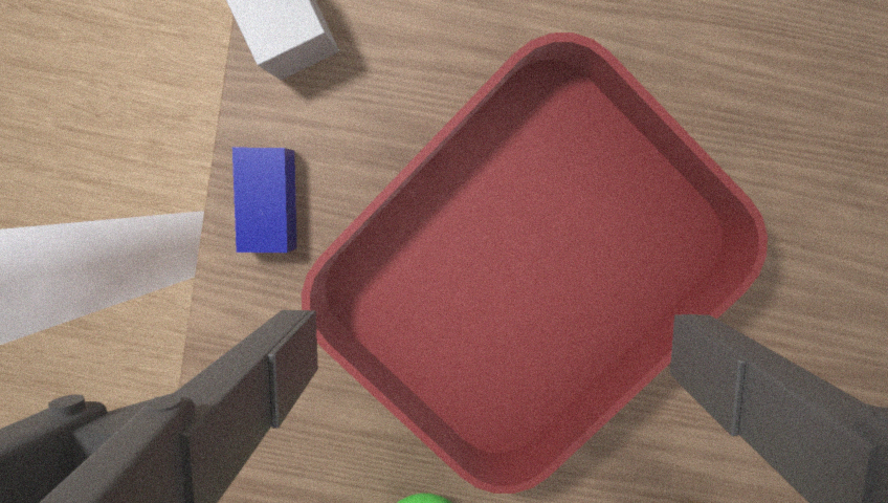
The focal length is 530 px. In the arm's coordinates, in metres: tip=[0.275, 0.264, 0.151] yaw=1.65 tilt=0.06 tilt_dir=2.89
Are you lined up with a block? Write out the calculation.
Block: at (264, 199)
Going straight down, the gripper lands at: (464, 247)
Offset right in the picture ≈ -0.133 m
Offset up in the picture ≈ 0.033 m
Picture right, in the arm's axes = (cos(yaw), sin(yaw)) = (cos(1.65), sin(1.65)) = (-0.079, 0.997)
Picture up, in the arm's axes = (-sin(yaw), cos(yaw)) = (-0.997, -0.079)
Move = offset right * picture right + offset up * picture up = -0.133 * (-0.079, 0.997) + 0.033 * (-0.997, -0.079) = (-0.022, -0.135) m
Target = tip + move = (0.275, 0.264) + (-0.022, -0.135) = (0.253, 0.129) m
Length of the move = sqrt((-0.022)^2 + (-0.135)^2) = 0.137 m
Lined up (within 0.02 m)? 0.137 >= 0.02, so no
